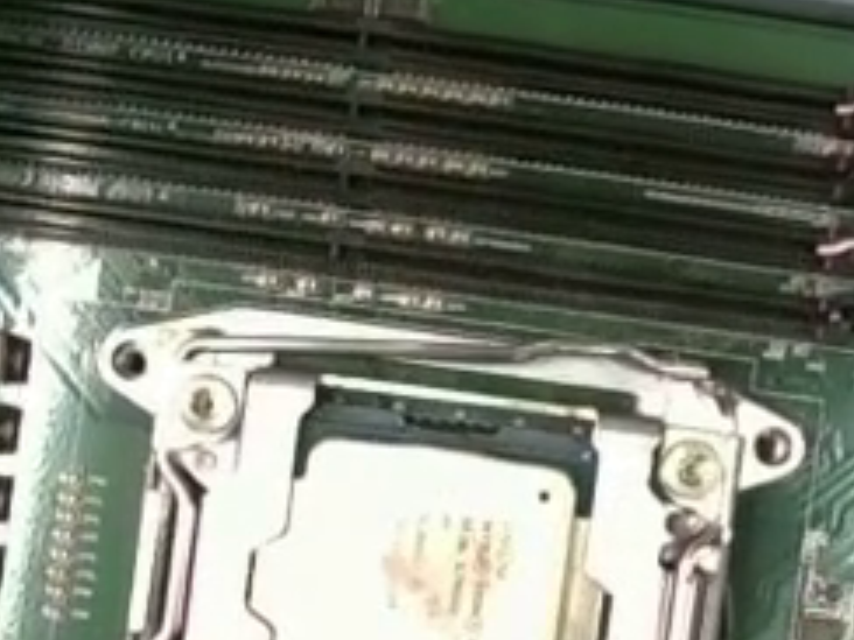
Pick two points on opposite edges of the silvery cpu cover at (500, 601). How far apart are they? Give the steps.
Actual size: about 8.3 cm
Edges: (142, 558), (719, 628)
Apparent size = sqrt((719 - 142)^2 + (628 - 558)^2) = 581 px
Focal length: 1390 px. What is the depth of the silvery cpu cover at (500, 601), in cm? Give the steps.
Distance = focal length * actual size / apparent size = 1390 * 8.3 / 581 = 19.9 cm
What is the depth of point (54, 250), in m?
0.201
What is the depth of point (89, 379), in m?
0.201
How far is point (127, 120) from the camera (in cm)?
20.0
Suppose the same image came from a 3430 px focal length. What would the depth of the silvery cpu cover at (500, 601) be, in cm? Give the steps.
Distance = focal length * actual size / apparent size = 3430 * 8.3 / 581 = 49.0 cm
